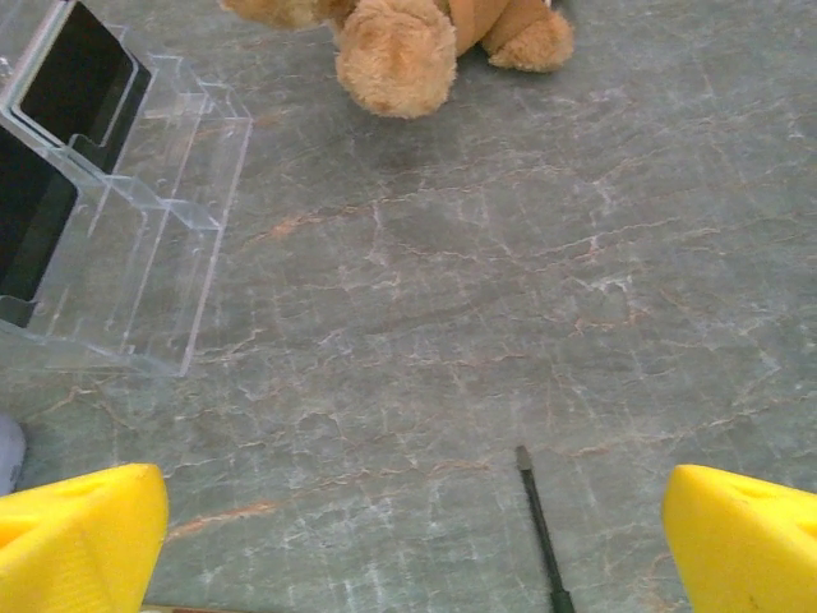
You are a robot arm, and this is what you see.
Question: Along the tool's pointing axis, how far past the tip is the teddy bear, in meters? Roughly is fine.
Answer: 0.21 m

Question: How far is the thin screwdriver displaced sideways from the gripper fingers, in meters? Roughly is fine.
Answer: 0.07 m right

Question: What is the two-direction offset between the gripper axis and the teddy bear, in meters? Roughly is fine.
Answer: 0.01 m left, 0.08 m up

Question: Please report the up or down distance, in the wrist camera image, between the gripper's pointing line and the thin screwdriver. Measure in meters. Roughly is fine.
Answer: 0.14 m down

Question: From the tips of the fingers, how far forward along the approach axis is the thin screwdriver, in meters? Roughly is fine.
Answer: 0.08 m

